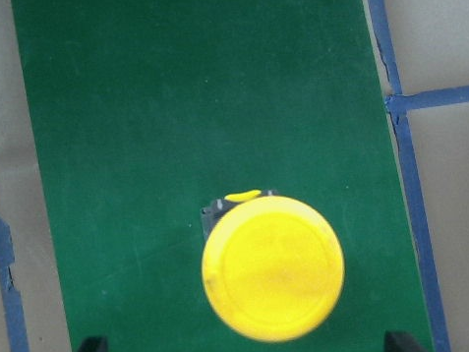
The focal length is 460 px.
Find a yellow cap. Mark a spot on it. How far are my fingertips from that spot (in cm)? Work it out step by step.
Where the fingertips would meet: at (243, 344), depth ≈ 16.0 cm
Yellow cap: at (271, 254), depth ≈ 17.2 cm
Ahead = object depth − fingertip depth = 17.2 − 16.0 = 1.2 cm
Right of the fingertips ≈ 1.2 cm
Down from the fingertips ≈ -3.0 cm
Total distance = √(ahead² + right² + down²) = √(1.2² + 1.2² + (-3.0)²) = 3.4 cm
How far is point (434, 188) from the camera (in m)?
0.275
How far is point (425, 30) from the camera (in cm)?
27.9
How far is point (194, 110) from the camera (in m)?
0.196
